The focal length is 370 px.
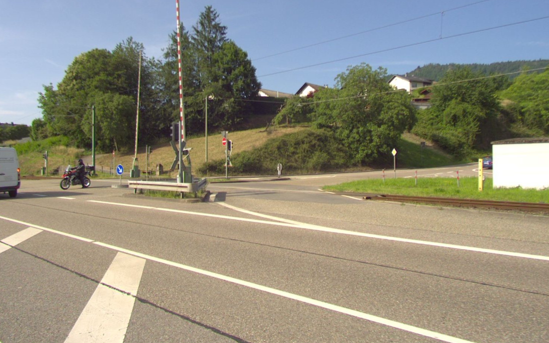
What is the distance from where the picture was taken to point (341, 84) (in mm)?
55721

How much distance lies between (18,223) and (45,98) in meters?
63.2

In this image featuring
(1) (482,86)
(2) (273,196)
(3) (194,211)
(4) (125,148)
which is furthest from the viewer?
(1) (482,86)

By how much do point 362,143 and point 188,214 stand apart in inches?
1878

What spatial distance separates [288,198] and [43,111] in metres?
61.9

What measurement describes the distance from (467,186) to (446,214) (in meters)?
12.7

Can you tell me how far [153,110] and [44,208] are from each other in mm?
50580

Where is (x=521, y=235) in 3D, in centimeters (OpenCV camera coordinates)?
(460, 116, 743)

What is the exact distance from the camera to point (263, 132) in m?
52.4

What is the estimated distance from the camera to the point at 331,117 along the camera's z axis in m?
53.9

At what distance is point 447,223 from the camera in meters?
8.61

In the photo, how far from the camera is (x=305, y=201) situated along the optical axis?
1334 centimetres

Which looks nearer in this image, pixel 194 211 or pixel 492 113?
pixel 194 211

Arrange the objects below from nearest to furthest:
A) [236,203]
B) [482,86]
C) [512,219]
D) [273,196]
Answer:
[512,219] < [236,203] < [273,196] < [482,86]

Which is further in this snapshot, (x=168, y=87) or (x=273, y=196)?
(x=168, y=87)

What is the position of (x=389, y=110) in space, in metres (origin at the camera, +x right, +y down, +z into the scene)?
(15.45, -8.13, 51.95)

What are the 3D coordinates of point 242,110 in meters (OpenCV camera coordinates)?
(-5.14, -9.54, 59.87)

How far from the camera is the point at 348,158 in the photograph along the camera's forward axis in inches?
2026

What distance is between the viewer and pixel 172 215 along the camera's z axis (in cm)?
1010

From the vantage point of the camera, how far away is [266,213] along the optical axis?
1041 centimetres

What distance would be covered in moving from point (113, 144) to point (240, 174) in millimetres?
24164

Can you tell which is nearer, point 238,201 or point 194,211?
point 194,211

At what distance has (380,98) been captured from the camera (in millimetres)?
55862
